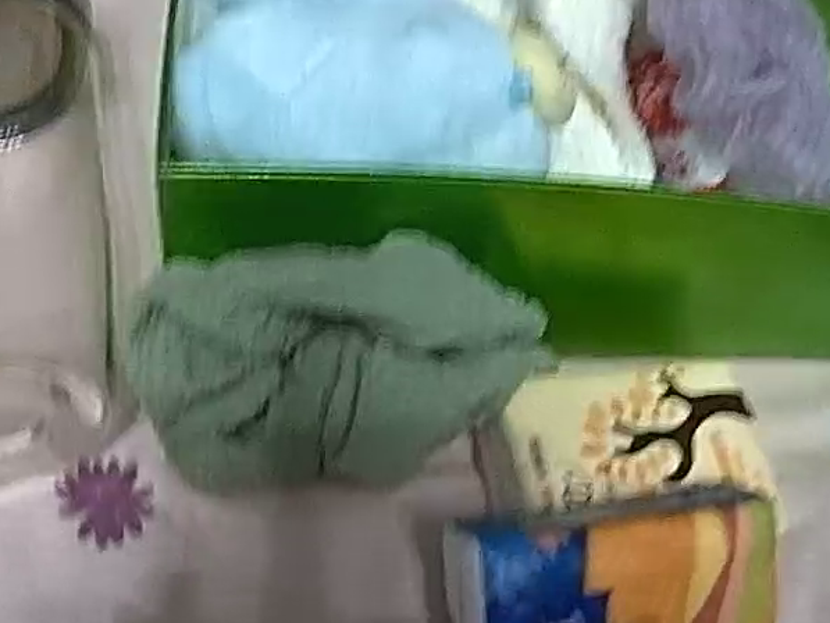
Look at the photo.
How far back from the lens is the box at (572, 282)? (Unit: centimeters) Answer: Depth: 21.5 cm.
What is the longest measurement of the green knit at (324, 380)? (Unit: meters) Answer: Roughly 0.099 m at its longest.
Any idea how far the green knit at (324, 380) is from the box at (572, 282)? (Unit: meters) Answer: ~0.069 m
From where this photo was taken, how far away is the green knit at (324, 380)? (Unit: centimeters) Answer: 19.8 cm, roughly.
